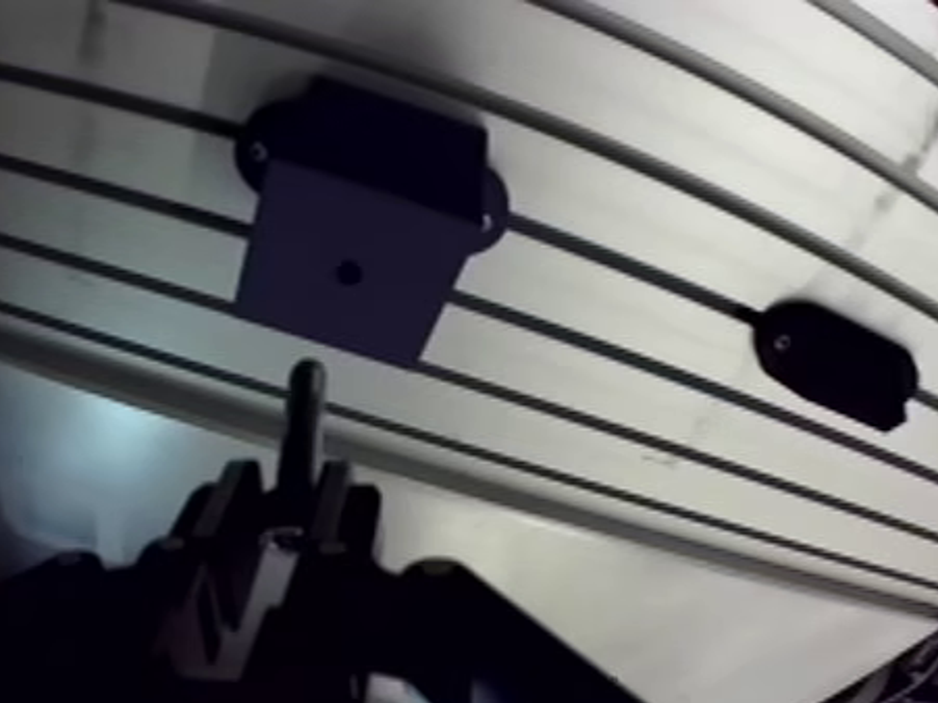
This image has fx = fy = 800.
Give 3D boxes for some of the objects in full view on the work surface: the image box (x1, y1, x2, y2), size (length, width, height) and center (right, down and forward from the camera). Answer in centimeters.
- dark box with hole: [237, 79, 507, 366], [10.5, 7.3, 7.1], [-4.2, -5.6, 30.3] cm
- black plastic part: [753, 302, 919, 431], [9.9, 3.3, 3.8], [18.6, 0.3, 36.1] cm

